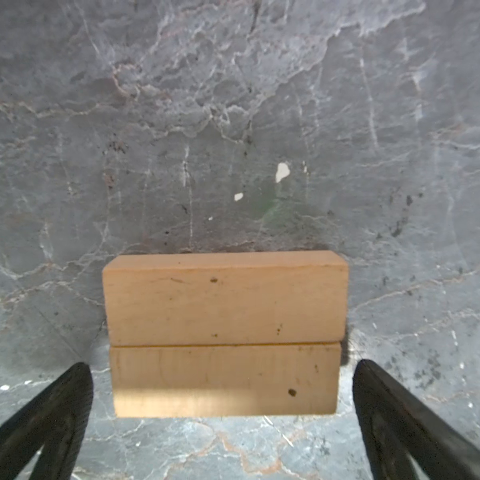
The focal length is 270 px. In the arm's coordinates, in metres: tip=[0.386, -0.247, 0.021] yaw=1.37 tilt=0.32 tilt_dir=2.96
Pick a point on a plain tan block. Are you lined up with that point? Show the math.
Plain tan block: pixel (222, 381)
Spot straight below the gripper: (220, 383)
Gap right in the picture ≈ 0.000 m
Gap up in the picture ≈ 0.005 m
Picture right, in the arm's axes = (cos(yaw), sin(yaw)) = (cos(1.37), sin(1.37)) = (0.199, 0.980)
Picture up, in the arm's axes = (-sin(yaw), cos(yaw)) = (-0.980, 0.199)
Move = gap right · picture right + gap up · picture up = 0.000 · (0.199, 0.980) + 0.005 · (-0.980, 0.199) = (-0.005, 0.001) m
Goal = tip + move = (0.386, -0.247) + (-0.005, 0.001) = (0.381, -0.246) m
Distance to move = √((-0.005)² + 0.001²) = 0.005 m
Lined up (within 0.02 m)? 0.005 < 0.02, so yes
